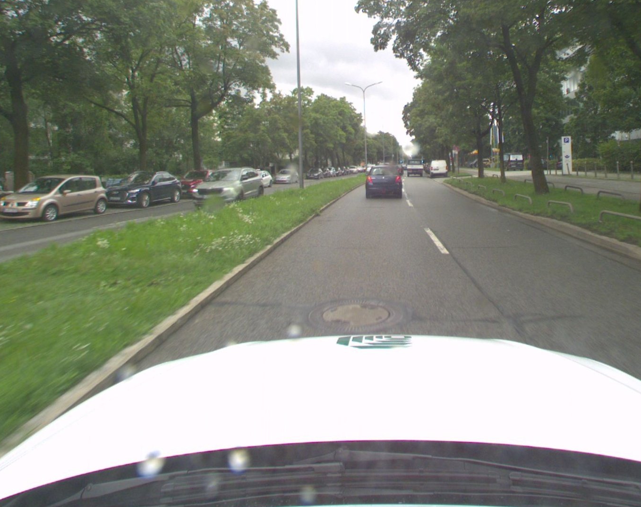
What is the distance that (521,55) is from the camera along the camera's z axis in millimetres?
16392

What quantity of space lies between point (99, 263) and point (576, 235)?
8.61 metres

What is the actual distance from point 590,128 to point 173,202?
40.2 metres

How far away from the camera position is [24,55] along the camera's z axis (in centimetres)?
1901

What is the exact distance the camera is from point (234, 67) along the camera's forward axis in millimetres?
30924

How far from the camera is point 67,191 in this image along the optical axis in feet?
56.8

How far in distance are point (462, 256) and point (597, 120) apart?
44.3 meters

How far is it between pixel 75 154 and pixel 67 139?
211 centimetres

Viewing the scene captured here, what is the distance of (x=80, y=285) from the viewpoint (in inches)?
233

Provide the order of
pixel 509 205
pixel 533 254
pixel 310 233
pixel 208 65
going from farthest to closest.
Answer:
pixel 208 65, pixel 509 205, pixel 310 233, pixel 533 254

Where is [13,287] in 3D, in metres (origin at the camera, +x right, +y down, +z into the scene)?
(-3.35, 0.32, 5.64)

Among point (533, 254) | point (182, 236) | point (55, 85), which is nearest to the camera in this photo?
point (533, 254)

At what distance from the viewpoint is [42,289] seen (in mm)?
5581

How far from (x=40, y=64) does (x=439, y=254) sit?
1812cm

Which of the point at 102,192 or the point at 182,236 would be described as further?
the point at 102,192

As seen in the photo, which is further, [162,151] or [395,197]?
[162,151]

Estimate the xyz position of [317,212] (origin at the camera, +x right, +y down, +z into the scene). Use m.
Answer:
(-0.06, -1.25, 13.94)

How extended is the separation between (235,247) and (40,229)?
9.76 meters

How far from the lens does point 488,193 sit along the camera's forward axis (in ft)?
59.2

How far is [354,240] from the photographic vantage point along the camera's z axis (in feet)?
29.5

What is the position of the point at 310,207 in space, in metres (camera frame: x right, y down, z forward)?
(-0.25, -1.36, 13.62)

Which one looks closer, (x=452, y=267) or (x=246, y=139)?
(x=452, y=267)

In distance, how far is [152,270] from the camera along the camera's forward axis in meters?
6.63
